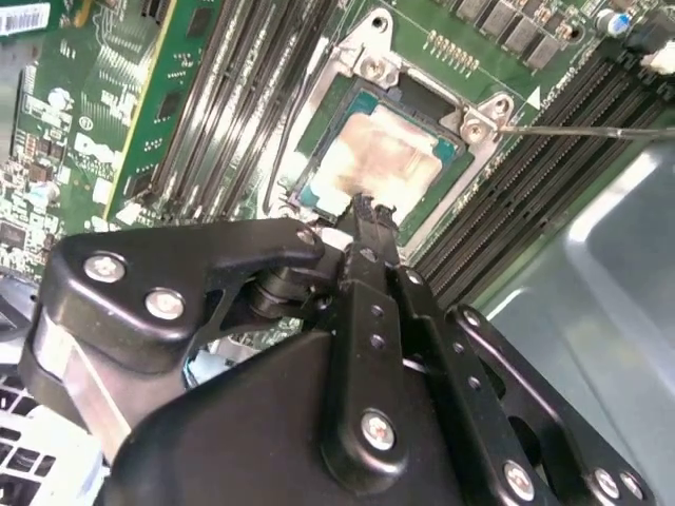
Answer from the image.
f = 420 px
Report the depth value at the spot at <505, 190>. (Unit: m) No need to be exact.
It's 0.18m away.
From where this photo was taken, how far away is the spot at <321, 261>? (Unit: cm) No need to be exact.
12cm from the camera.
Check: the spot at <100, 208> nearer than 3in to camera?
no
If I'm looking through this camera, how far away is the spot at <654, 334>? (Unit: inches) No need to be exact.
Depth: 5in.
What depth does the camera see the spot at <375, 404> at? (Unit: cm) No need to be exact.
I'd say 7cm.
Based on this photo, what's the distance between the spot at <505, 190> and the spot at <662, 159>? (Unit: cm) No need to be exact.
It comes to 6cm.
